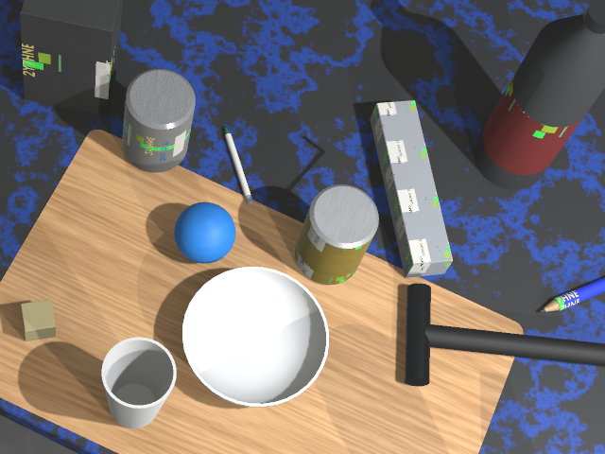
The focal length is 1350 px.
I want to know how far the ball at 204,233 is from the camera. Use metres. In camera coordinates, the ball at 204,233 has a depth of 1.43 m.
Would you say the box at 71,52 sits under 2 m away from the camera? yes
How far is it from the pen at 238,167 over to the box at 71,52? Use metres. The pen at 238,167 and the box at 71,52 sit about 0.23 m from each other.
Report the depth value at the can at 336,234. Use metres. Relative to the camera, the can at 336,234 sits at a depth of 1.40 m.
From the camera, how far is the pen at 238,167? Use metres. Measured from the camera, the pen at 238,167 is 1.53 m away.
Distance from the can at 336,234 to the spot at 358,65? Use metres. The distance separating the spot at 358,65 and the can at 336,234 is roughly 0.30 m.
